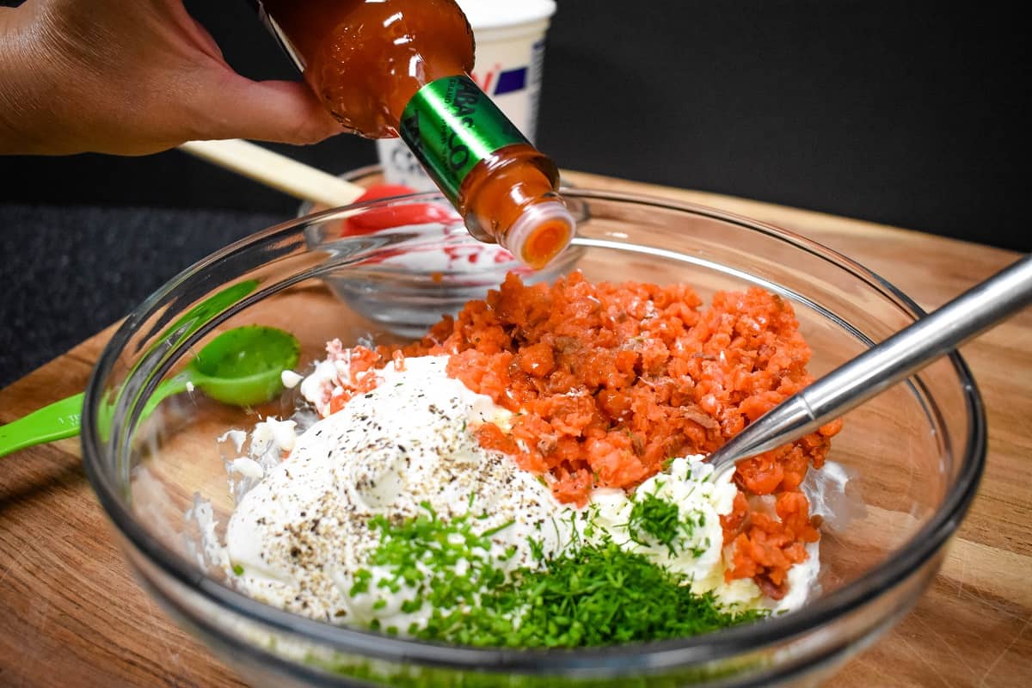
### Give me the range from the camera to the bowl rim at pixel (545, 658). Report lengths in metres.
~0.271 m

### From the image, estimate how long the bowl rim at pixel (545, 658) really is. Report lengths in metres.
~0.205 m

